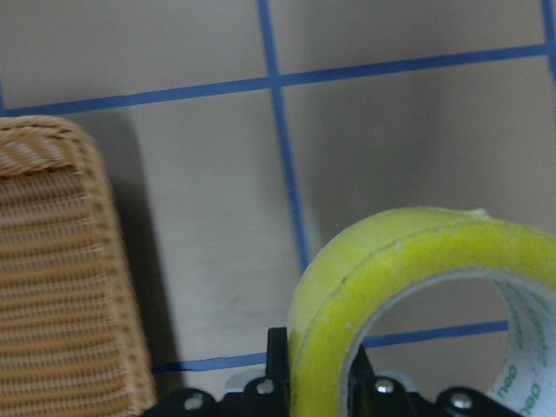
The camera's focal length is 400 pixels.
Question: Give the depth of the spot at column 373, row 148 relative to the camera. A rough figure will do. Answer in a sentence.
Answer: The spot at column 373, row 148 appears at a camera distance of 35 centimeters.

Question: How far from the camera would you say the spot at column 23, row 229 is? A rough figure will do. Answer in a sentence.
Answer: The spot at column 23, row 229 is at a depth of 35 centimeters.

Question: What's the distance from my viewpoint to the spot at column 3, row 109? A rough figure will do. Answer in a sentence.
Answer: The distance between the lens and the spot at column 3, row 109 is 35 centimeters.

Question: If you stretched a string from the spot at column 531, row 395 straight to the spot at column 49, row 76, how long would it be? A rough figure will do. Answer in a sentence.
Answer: As the crow flies, the spot at column 531, row 395 to the spot at column 49, row 76 is 40 centimeters.

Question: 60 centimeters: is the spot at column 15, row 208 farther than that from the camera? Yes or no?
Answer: No

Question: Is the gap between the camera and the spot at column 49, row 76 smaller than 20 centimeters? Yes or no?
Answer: No

